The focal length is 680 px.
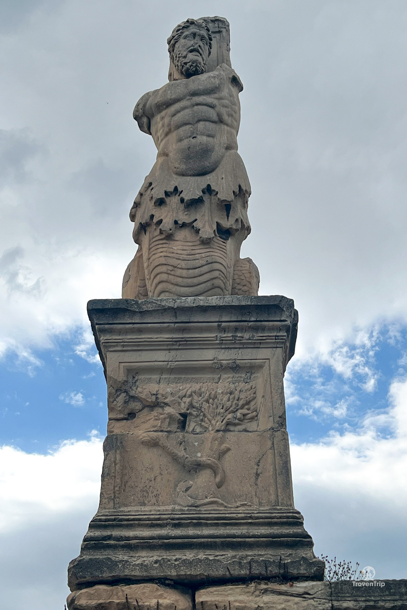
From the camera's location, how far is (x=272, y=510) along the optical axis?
13.7ft

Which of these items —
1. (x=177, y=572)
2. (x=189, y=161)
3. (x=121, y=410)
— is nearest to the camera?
(x=177, y=572)

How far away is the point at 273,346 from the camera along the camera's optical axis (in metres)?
4.71

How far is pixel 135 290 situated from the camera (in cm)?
562

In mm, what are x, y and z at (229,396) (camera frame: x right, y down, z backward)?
(176, 617, -4562)

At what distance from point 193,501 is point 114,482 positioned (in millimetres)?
515

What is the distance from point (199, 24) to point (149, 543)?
4852mm

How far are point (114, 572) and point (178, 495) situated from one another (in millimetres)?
611

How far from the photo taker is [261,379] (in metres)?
4.64

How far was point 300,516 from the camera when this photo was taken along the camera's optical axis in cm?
417

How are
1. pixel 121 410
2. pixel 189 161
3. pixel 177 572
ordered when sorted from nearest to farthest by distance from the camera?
pixel 177 572
pixel 121 410
pixel 189 161

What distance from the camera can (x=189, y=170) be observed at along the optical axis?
5613mm

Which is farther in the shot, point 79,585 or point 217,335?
point 217,335

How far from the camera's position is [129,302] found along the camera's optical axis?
4719mm

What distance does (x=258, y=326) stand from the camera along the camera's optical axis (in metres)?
4.68

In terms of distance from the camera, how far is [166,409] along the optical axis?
14.9ft

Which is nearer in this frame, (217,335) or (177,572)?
(177,572)

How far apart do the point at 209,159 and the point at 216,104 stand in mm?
546

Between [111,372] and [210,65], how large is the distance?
11.3 ft

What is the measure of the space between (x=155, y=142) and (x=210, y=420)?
2.82m

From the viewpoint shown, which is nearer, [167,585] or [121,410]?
[167,585]

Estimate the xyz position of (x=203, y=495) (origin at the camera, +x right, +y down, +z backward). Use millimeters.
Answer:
(-3, 1183, -4234)

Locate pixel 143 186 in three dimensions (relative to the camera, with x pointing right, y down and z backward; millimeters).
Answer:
(-514, -1016, -5844)
